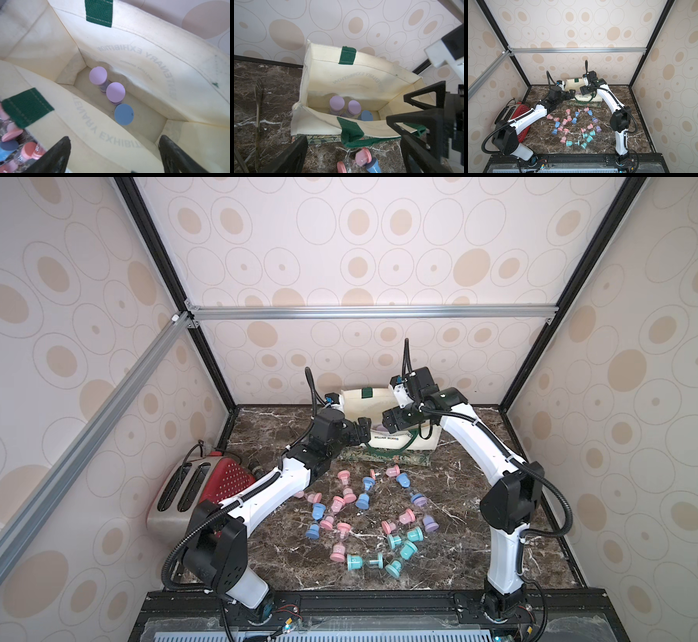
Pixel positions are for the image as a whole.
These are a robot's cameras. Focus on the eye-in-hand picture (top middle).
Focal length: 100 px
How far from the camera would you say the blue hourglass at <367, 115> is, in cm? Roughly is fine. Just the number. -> 30
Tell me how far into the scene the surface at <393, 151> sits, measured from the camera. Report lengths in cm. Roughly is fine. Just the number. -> 38
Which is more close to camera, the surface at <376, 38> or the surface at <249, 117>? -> surface at <249, 117>
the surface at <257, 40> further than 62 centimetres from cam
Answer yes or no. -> no
